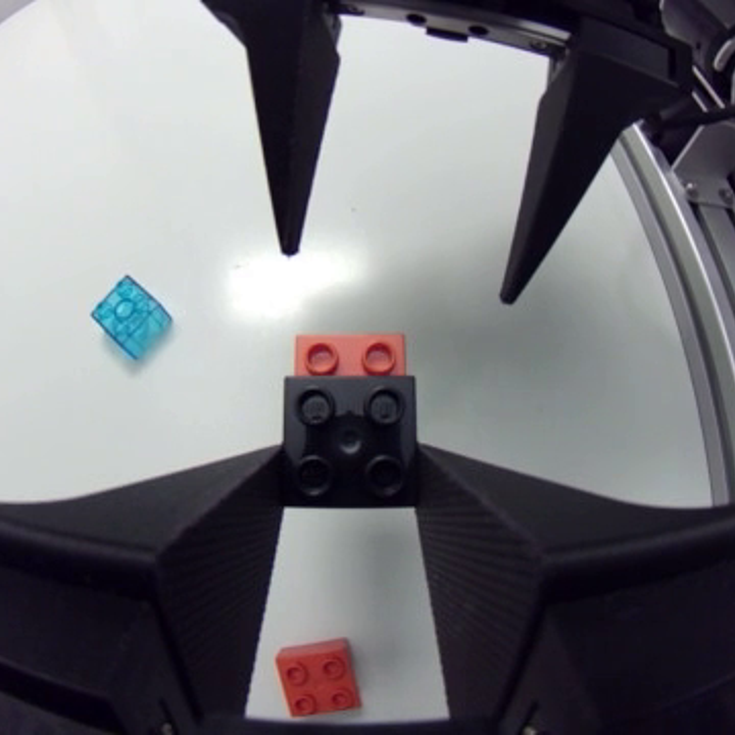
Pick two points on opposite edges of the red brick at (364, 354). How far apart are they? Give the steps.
Physical size ≈ 3.2 cm
Endpoints: (295, 354), (405, 354)
Size in the image = 405 - 295 = 110 px
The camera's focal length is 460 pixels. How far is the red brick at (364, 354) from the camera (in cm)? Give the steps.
Distance = focal length × physical size / size in the image = 460 × 3.2 / 110 = 13.4 cm
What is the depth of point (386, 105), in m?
0.313
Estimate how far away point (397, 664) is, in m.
0.174
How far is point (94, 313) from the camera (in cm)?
22.4
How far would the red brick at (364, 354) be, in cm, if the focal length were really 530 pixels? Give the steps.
Distance = focal length × physical size / size in the image = 530 × 3.2 / 110 = 15.4 cm
